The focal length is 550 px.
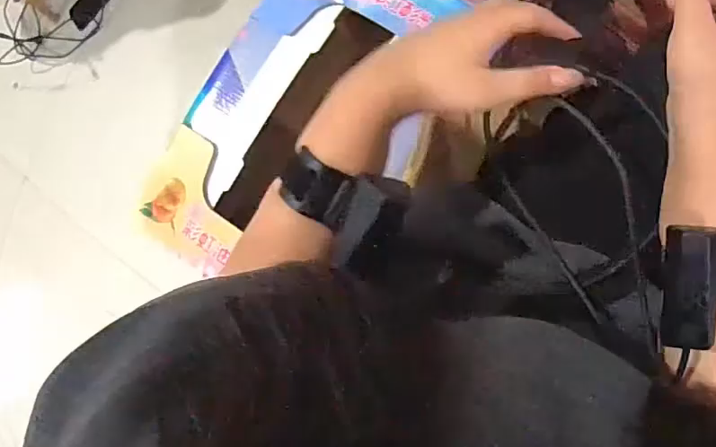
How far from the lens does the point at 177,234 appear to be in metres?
0.597

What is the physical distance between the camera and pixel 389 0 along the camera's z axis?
53.9 centimetres

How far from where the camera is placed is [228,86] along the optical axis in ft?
1.933

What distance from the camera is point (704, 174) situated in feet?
0.892
